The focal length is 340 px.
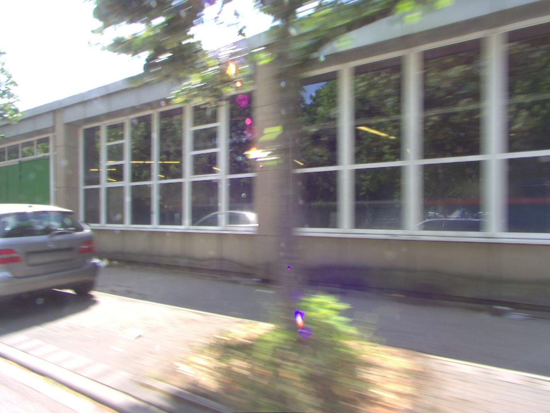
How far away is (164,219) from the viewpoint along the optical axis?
10.4m

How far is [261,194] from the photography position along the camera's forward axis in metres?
6.72

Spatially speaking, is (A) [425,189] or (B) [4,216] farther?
(A) [425,189]

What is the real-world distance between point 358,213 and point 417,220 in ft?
5.46

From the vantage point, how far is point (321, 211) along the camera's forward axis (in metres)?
7.74

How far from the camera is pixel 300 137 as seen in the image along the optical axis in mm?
3171

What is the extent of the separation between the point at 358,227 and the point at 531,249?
310 centimetres

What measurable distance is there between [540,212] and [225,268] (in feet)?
19.7

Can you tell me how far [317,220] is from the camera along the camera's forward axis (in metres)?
7.82

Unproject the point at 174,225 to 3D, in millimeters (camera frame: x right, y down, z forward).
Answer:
(-2594, 485, 8704)

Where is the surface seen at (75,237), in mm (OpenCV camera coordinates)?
(-3247, 490, 5439)

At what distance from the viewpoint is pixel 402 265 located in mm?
5695

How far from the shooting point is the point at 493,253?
5.05m

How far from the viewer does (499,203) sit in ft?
16.9

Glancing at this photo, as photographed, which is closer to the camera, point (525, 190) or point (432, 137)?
point (525, 190)

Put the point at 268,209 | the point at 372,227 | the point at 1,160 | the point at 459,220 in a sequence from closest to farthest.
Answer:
the point at 459,220 → the point at 268,209 → the point at 372,227 → the point at 1,160

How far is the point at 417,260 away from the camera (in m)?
5.56

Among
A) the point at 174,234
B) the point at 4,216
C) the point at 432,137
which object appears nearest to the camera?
the point at 4,216

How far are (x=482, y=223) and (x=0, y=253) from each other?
23.4 feet

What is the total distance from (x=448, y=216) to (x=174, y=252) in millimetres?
6180

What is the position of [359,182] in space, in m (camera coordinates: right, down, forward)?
(1.55, -0.42, 6.25)

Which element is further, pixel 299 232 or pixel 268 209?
pixel 268 209

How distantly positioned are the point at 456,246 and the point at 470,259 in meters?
0.26
